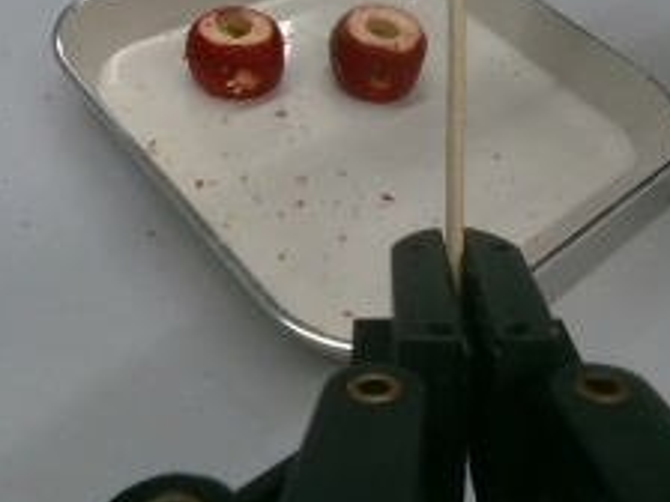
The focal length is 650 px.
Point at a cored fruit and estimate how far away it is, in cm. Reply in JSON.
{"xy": [234, 46], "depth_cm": 18.5}
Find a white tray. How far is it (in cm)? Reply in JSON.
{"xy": [300, 171], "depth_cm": 18.3}
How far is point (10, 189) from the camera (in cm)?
16.8
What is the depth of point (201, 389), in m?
0.143
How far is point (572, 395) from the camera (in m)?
0.067
